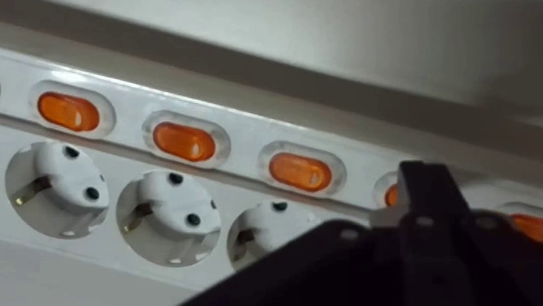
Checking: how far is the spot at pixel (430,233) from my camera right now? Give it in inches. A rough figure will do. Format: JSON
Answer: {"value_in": 5}
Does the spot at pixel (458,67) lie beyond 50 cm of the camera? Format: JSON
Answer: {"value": false}
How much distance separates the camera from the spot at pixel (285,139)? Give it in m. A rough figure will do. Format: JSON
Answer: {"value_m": 0.18}
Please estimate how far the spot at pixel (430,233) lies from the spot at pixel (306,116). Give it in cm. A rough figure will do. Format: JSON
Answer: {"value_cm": 8}
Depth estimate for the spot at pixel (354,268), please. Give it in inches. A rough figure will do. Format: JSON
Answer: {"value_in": 5}
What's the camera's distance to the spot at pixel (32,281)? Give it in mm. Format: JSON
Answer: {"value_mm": 274}
